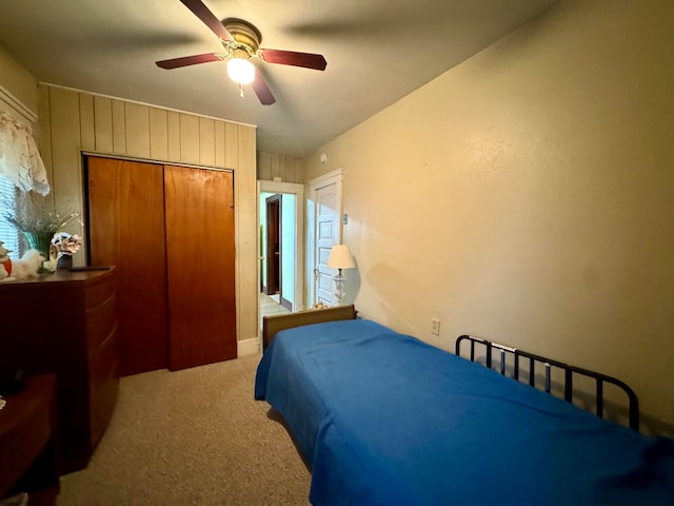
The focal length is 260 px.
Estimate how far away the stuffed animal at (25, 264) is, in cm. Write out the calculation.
Edge pixels: (8, 277), (44, 257)
Real size ~ 26.0 cm
Size in the image = sqrt((44 - 8)**2 + (277 - 257)**2) = 41 px
Distance = focal length * real size / size in the image = 260 * 26.0 / 41 = 164.9 cm
